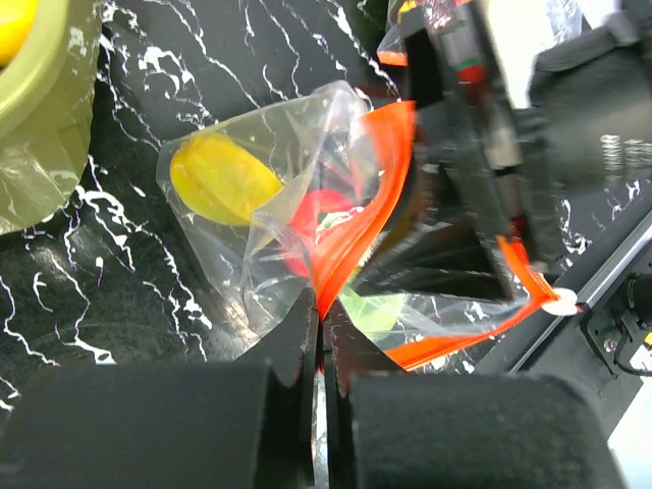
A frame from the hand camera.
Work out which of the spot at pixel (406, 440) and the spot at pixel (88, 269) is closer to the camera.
the spot at pixel (406, 440)
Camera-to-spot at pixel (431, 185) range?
128 mm
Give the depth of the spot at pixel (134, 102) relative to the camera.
311 mm
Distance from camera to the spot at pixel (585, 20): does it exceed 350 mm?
yes
